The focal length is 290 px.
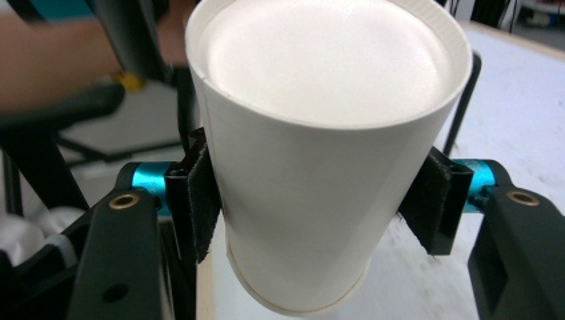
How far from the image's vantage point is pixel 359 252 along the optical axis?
0.09 metres

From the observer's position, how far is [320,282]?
0.329 feet

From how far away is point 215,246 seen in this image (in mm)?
246

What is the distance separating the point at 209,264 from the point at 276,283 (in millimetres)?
144

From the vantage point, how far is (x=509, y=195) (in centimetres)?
7.4

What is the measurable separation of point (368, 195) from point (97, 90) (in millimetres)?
417

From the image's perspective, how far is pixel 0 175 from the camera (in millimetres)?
1167

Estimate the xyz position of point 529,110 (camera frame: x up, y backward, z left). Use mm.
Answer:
(57, -334, -287)

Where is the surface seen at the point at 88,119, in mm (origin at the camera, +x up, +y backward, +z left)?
(51, -364, 245)

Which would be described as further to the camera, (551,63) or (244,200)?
(551,63)

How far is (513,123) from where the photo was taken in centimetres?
31.9

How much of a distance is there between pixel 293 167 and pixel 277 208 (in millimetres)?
16

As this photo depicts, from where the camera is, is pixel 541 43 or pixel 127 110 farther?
pixel 541 43

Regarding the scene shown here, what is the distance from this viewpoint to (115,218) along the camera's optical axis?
67 mm

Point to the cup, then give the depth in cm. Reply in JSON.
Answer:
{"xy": [313, 154], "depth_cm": 5.9}

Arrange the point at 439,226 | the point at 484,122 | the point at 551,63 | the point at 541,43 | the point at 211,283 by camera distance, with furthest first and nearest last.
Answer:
1. the point at 541,43
2. the point at 551,63
3. the point at 484,122
4. the point at 211,283
5. the point at 439,226

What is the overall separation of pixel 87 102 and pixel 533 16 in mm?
3116

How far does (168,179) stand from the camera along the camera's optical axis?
8.0 centimetres
